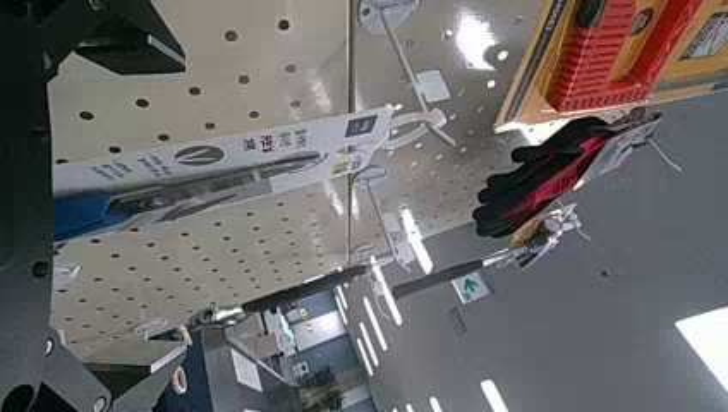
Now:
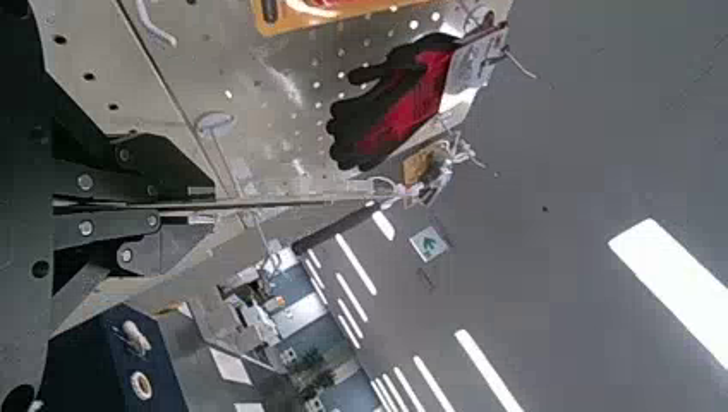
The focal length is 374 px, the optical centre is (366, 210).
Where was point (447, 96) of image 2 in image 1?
[585, 177]
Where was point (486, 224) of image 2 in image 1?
[535, 277]
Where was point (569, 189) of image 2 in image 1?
[634, 258]
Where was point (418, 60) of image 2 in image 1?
[581, 146]
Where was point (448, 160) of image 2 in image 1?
[560, 231]
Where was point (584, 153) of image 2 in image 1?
[658, 225]
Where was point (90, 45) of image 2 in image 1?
[315, 108]
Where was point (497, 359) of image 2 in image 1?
out of view
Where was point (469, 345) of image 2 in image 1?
[494, 399]
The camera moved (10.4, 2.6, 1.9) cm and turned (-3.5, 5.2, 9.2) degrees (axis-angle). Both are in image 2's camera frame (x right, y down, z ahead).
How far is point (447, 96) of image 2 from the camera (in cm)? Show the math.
Match in image 1: (585, 177)
Lens distortion: small
Corrected for the turn = (585, 177) rotated by (3.5, -5.2, -9.2) degrees = (534, 125)
Disparity in x = 534 - 447 = 87 px
Pixels from centre = 534 - 366 = 168 px
Depth = (focal length * move right - pixels from centre * move ahead) / disparity = (374 * 10.4 - 168 * 1.9) / 87 = (3889.6 - 319.2) / 87 = 3570.4 / 87 = 41.0 cm
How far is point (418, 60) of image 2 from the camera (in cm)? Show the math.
Match in image 1: (581, 146)
Lens distortion: small
Corrected for the turn = (581, 146) rotated by (3.5, -5.2, -9.2) degrees = (527, 96)
Disparity in x = 527 - 418 = 109 px
Pixels from centre = 527 - 366 = 161 px
Depth = (focal length * move right - pixels from centre * move ahead) / disparity = (374 * 10.4 - 161 * 1.9) / 109 = (3889.6 - 305.9) / 109 = 3583.7 / 109 = 32.9 cm
